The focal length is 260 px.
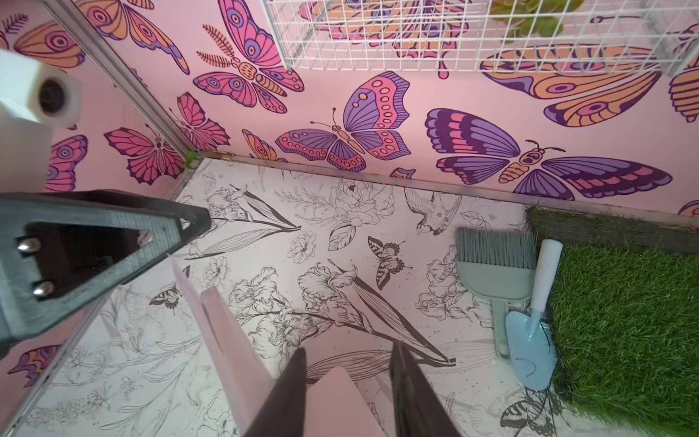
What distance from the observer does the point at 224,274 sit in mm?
509

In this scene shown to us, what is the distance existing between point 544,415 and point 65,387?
29.45 inches

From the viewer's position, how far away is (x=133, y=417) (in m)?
0.41

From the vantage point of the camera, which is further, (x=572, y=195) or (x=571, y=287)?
(x=572, y=195)

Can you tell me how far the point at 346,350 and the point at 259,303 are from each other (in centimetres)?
17.6

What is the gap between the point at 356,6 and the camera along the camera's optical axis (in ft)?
1.11

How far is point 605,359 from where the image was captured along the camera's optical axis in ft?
1.09

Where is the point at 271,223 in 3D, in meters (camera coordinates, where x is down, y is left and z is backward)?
(0.010, 0.163, -0.549)

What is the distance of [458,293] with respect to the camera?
0.42m

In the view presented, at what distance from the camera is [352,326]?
425 millimetres

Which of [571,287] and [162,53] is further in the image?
[162,53]

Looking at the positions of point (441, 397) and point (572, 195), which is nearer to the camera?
point (441, 397)

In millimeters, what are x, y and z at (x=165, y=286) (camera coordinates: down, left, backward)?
(124, 363, -517)

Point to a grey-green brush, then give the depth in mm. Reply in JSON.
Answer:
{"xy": [495, 275], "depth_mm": 419}

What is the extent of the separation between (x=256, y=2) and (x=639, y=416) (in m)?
0.68

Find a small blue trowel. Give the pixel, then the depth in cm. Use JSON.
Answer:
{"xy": [532, 347], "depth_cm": 36.4}

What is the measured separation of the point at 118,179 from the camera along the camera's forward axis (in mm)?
589

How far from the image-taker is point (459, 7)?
309mm

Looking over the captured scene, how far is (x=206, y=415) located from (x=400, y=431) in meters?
0.45
